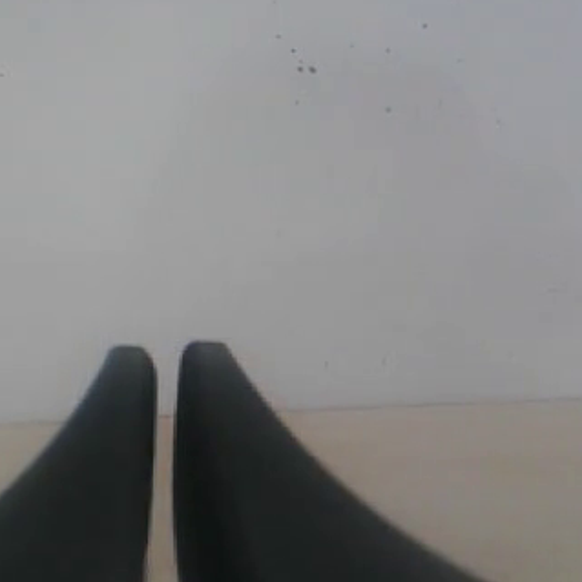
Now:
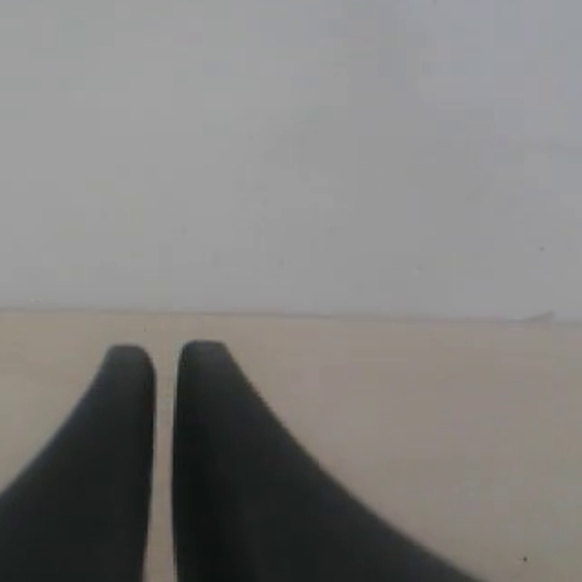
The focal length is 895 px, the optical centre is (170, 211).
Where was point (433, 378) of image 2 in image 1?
[532, 462]
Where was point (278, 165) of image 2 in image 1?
[374, 277]
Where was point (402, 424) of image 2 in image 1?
[506, 511]
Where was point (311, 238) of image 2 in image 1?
[409, 336]
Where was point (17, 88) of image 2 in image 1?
[144, 235]
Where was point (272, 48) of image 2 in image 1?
[360, 181]
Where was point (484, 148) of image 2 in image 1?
[560, 248]
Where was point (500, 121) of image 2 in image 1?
[572, 223]
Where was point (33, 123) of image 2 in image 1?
[160, 261]
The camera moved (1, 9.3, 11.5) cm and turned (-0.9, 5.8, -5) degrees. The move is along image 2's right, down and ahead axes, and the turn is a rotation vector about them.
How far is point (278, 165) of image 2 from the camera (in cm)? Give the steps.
In image 1: (374, 277)
Lens distortion: small
With the camera's turn undone = (374, 277) rotated by (0.9, -5.8, 5) degrees = (275, 275)
Parallax in y = 275 − 165 = 110 px
Pixels from centre = 275 − 211 = 64 px
Depth = (focal length × move down − pixels from centre × move ahead) / parallax = (895 × 9.3 − 64 × 11.5) / 110 = (8323.5 − 736) / 110 = 7587.5 / 110 = 69.0 cm
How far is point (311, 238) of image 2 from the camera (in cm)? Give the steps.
In image 1: (409, 336)
Lens distortion: small
With the camera's turn undone = (409, 336) rotated by (0.9, -5.8, 5) degrees = (303, 335)
Parallax in y = 335 − 238 = 97 px
Pixels from centre = 335 − 211 = 124 px
Depth = (focal length × move down − pixels from centre × move ahead) / parallax = (895 × 9.3 − 124 × 11.5) / 97 = (8323.5 − 1426) / 97 = 6897.5 / 97 = 71.1 cm
